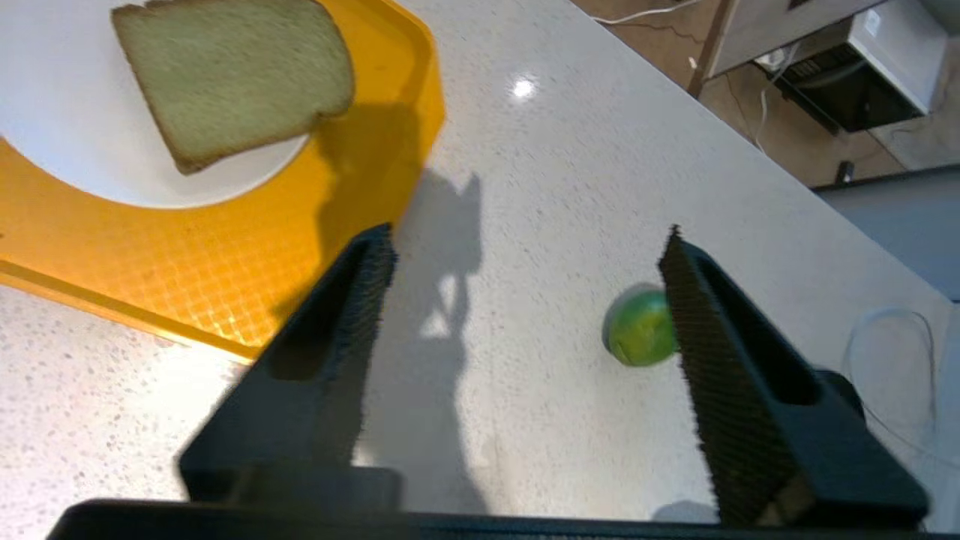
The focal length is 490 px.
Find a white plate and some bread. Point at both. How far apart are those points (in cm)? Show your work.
White plate: at (78, 126), depth ≈ 30.6 cm
Bread: at (241, 66), depth ≈ 32.4 cm
Gap in the image plane ≈ 10.6 cm
Depth gap = 32.4 − 30.6 = 1.8 cm
Straight-line distance = √(gap in the image plane² + depth gap²) = √(10.6² + 1.8²) = 10.8 cm
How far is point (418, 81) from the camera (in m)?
0.393
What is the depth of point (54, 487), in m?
0.313
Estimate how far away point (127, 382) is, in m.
0.328
